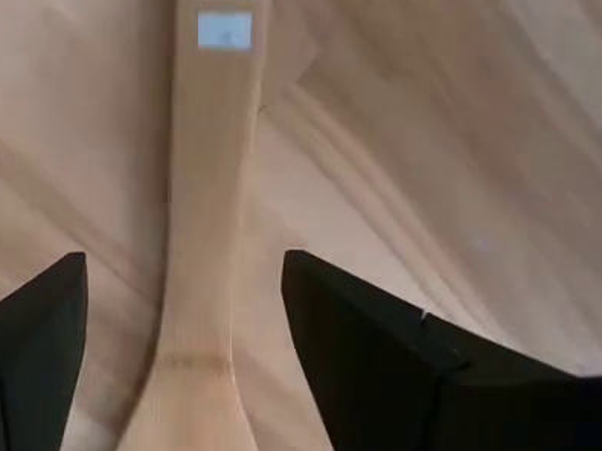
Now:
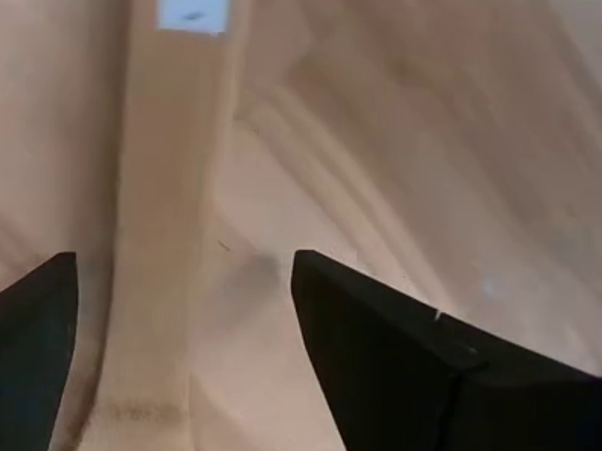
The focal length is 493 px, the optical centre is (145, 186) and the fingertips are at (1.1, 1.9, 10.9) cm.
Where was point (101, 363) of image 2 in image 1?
[159, 324]
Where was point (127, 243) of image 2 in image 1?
[177, 224]
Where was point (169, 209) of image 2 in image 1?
[213, 191]
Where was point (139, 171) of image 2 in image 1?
[187, 162]
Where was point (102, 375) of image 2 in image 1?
[161, 334]
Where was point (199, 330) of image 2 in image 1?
[239, 294]
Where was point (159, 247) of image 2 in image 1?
[206, 223]
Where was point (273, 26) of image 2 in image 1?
[286, 40]
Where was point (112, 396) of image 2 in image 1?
[169, 351]
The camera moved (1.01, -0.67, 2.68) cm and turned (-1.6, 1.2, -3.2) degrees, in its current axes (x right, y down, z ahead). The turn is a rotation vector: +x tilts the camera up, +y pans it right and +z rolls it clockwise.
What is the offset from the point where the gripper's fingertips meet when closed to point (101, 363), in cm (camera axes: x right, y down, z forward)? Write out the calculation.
In image 1: (159, 324)
Lens distortion: small
Corrected for the turn = (159, 324) rotated by (1.6, -1.2, 3.2) degrees = (141, 310)
Parallax in y = 310 - 363 = -53 px
Pixels from centre = 310 - 186 = 124 px
Depth = (focal length * move down - pixels from centre * move ahead) / parallax = (493 * (-0.67) - 124 * 2.68) / (-53) = (-330.31 - 332.32) / (-53) = -662.63 / (-53) = 12.5 cm
Right of the camera = (x - centre x) * depth / focal length = (101 - 145) * 12.5 / 493 = -1.1 cm
Down from the camera = (y - centre y) * depth / focal length = (363 - 186) * 12.5 / 493 = 4.5 cm
From the fingertips = (right, down, depth) - fingertips = (-1.1, 4.5, 12.5) - (1.1, 1.9, 10.9) = (-2.2, 2.6, 1.6) cm
Between the fingers? no
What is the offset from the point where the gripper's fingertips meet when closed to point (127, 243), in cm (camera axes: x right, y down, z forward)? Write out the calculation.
In image 1: (177, 224)
Lens distortion: small
Corrected for the turn = (177, 224) rotated by (1.6, -1.2, 3.2) degrees = (165, 212)
Parallax in x = 165 - 127 = 38 px
Pixels from centre = 165 - 145 = 20 px
Depth = (focal length * move right - pixels from centre * move ahead) / parallax = (493 * 1.01 - 20 * 2.68) / 38 = (497.93 - 53.6) / 38 = 444.33 / 38 = 11.7 cm
Right of the camera = (x - centre x) * depth / focal length = (127 - 145) * 11.7 / 493 = -0.4 cm
Down from the camera = (y - centre y) * depth / focal length = (243 - 186) * 11.7 / 493 = 1.4 cm
From the fingertips = (right, down, depth) - fingertips = (-0.4, 1.4, 11.7) - (1.1, 1.9, 10.9) = (-1.5, -0.5, 0.8) cm
Between the fingers? maybe
